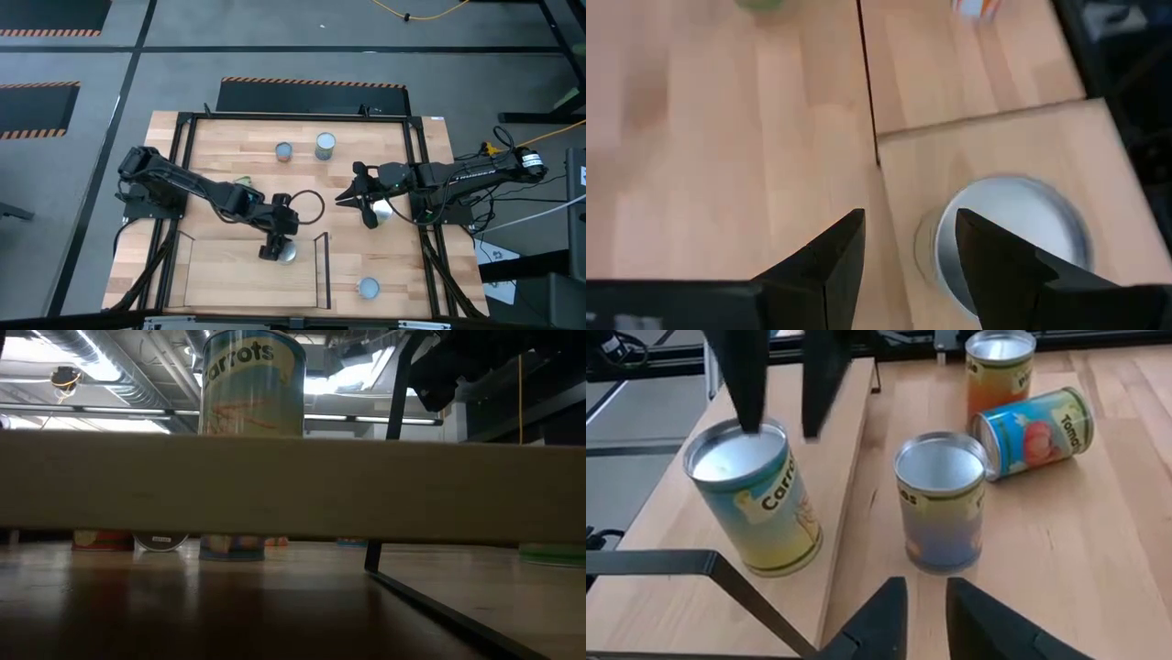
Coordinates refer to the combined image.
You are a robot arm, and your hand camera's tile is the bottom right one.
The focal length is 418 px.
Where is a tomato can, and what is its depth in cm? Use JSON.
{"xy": [1039, 432], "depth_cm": 38.0}
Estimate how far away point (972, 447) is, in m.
0.310
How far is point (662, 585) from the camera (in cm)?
32.5
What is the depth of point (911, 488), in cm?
29.3
